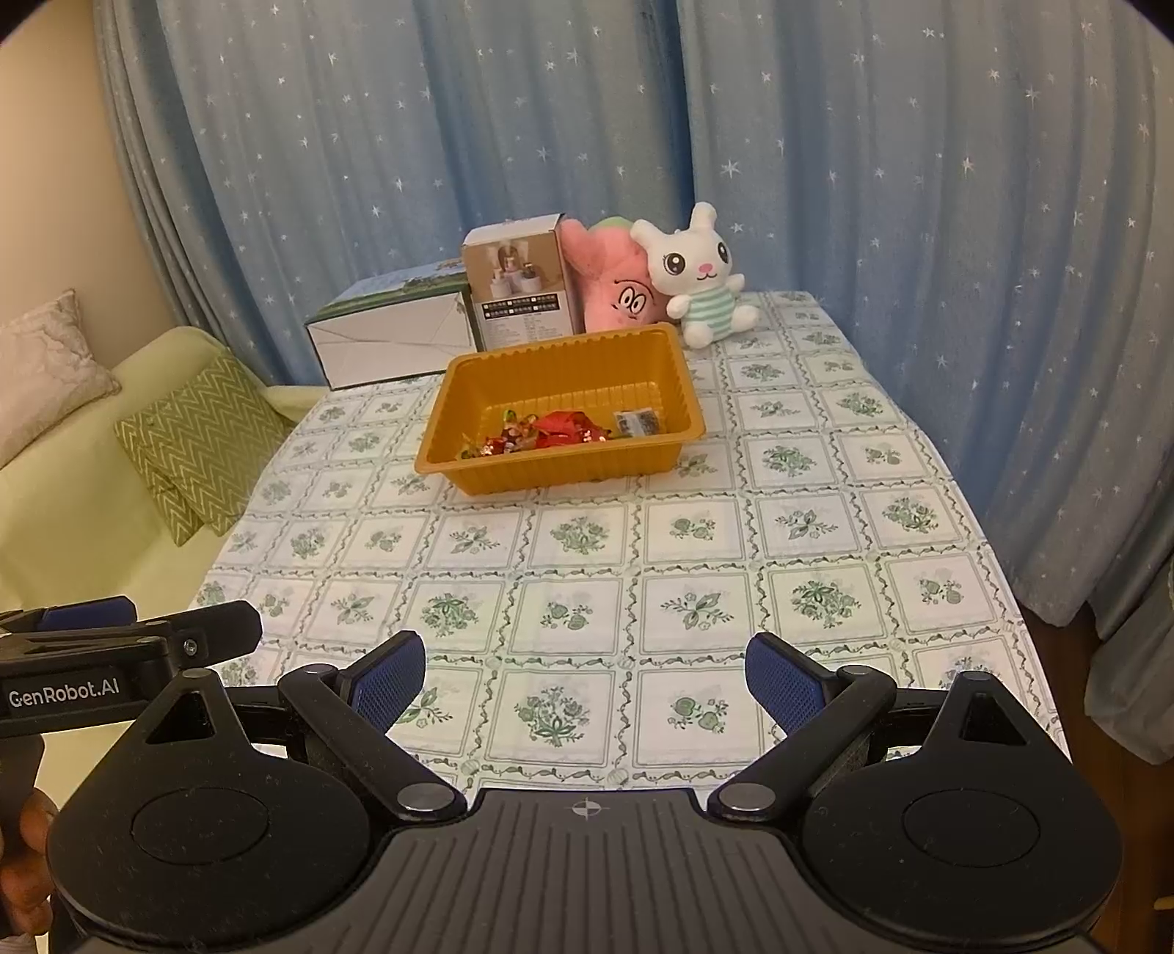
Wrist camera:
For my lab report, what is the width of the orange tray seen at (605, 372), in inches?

Roughly 10.7 in.

